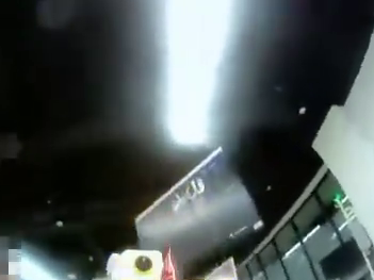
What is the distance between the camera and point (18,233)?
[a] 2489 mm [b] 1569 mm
a
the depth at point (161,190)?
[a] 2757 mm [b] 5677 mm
a
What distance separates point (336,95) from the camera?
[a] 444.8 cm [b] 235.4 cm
b
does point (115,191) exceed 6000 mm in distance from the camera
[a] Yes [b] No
b
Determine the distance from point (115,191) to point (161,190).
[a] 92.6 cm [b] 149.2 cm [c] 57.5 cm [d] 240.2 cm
c
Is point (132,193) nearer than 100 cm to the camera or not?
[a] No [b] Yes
a
